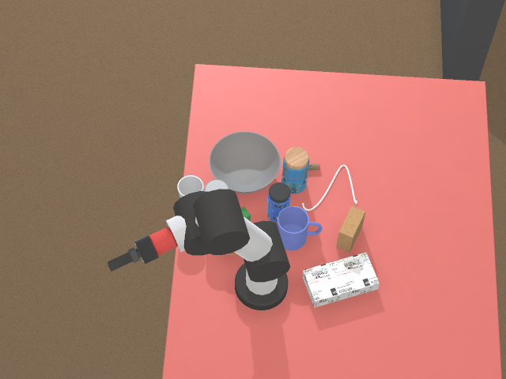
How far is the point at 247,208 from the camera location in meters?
3.05

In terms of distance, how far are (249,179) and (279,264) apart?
43.4cm

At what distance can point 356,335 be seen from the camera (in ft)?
9.42

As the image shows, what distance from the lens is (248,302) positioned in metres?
2.88

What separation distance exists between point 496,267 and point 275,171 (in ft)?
3.66

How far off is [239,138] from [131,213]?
0.90 metres

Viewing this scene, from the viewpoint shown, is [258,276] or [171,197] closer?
[258,276]

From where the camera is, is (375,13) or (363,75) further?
(375,13)

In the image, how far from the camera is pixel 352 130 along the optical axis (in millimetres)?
3185

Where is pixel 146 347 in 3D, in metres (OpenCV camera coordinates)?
(-0.340, 0.508, 3.645)

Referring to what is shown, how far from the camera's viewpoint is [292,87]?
10.683 feet

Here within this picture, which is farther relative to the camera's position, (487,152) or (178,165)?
(178,165)

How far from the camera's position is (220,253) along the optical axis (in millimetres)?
2584

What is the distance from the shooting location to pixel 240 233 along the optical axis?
252.5 centimetres

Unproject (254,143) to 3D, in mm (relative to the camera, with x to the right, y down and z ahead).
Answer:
(5, -127, 3115)

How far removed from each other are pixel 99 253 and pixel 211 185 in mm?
986

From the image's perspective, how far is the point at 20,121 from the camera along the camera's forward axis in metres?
4.07

